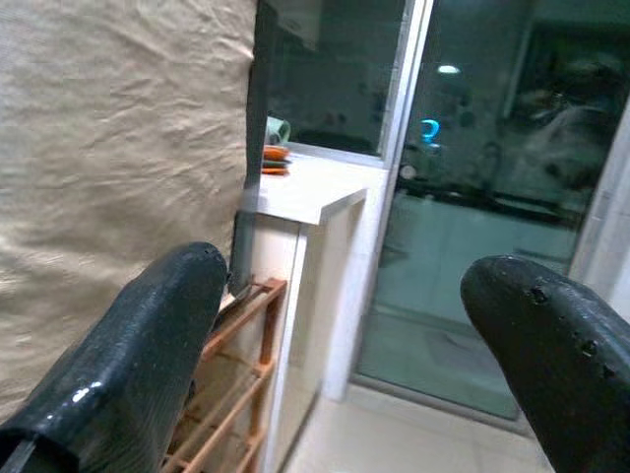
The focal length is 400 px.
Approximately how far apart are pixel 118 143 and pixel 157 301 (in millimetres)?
275

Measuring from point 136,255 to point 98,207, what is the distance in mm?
63

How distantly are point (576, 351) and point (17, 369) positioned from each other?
0.324 m

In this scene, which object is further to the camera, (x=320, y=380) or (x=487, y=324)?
(x=320, y=380)

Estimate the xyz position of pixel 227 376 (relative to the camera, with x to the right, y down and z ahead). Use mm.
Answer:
(-143, 246, 673)

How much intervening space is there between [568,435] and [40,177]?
0.295 m

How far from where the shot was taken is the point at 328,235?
0.871 metres

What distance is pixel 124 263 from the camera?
0.334 metres

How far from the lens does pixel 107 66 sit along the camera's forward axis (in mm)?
280

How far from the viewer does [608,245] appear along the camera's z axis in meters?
0.935

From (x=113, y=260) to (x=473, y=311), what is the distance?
302 mm

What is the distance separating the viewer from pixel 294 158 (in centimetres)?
112.7

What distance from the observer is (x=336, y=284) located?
1084 millimetres

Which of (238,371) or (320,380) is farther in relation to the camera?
(320,380)

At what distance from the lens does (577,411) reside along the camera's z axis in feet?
0.217

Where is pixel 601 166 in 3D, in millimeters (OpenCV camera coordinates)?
(709, -163, 953)

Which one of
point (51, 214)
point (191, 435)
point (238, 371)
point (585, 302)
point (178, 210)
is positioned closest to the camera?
point (585, 302)

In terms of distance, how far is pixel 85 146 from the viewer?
27.6cm

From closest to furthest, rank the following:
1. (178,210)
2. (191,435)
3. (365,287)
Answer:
(178,210) < (191,435) < (365,287)

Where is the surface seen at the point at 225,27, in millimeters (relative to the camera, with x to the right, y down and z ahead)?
(-89, -212, 405)

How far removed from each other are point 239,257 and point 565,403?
526 mm

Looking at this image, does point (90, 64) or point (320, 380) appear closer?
point (90, 64)

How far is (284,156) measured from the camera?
102.9cm
